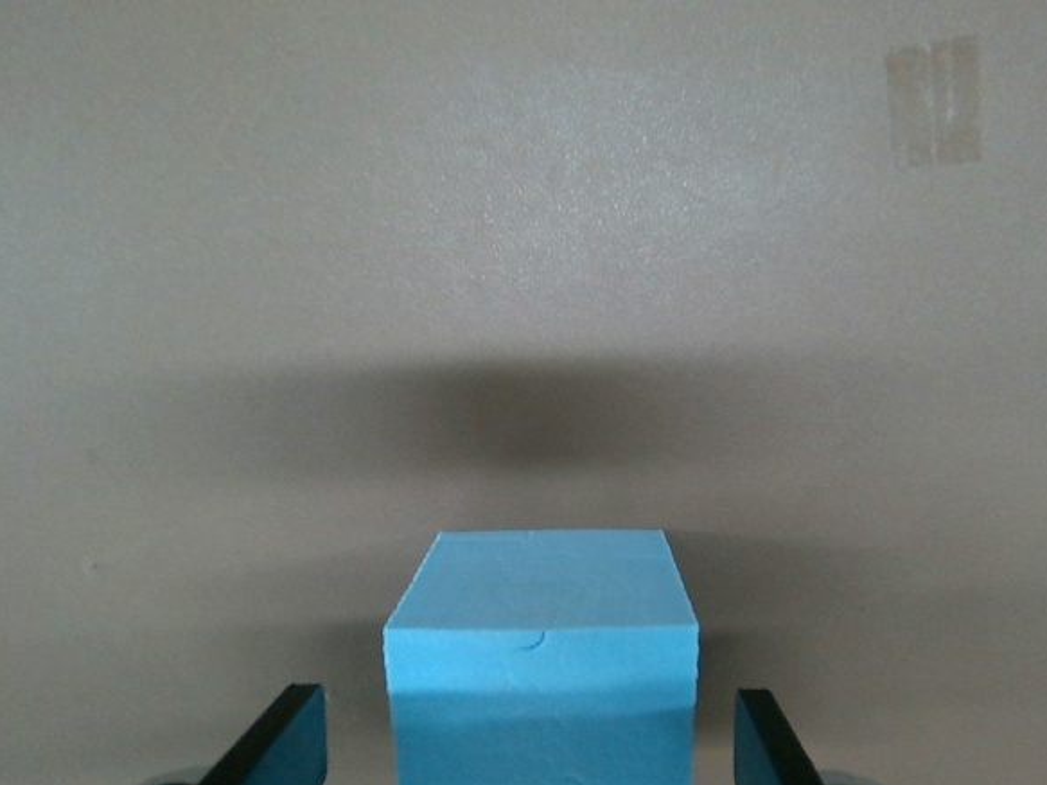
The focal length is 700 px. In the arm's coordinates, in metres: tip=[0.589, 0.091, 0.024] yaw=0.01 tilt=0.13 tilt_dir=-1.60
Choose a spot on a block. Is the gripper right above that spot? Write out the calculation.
Block: pixel (541, 710)
Where the gripper would land: (533, 702)
Gap right in the image ≈ 0.004 m
Gap up in the image ≈ 0.014 m
Image right, in the arm's axes = (cos(yaw), sin(yaw)) = (cos(0.01), sin(0.01)) = (1.000, 0.010)
Image up, in the arm's axes = (-sin(yaw), cos(yaw)) = (-0.010, 1.000)
Move = gap right · image right + gap up · image up = 0.004 · (1.000, 0.010) + 0.014 · (-0.010, 1.000) = (0.004, 0.014) m
Goal = tip + move = (0.589, 0.091) + (0.004, 0.014) = (0.593, 0.105) m
Length of the move = √(0.004² + 0.014²) = 0.015 m
Lined up (within 0.02 m)? 0.015 < 0.02, so yes
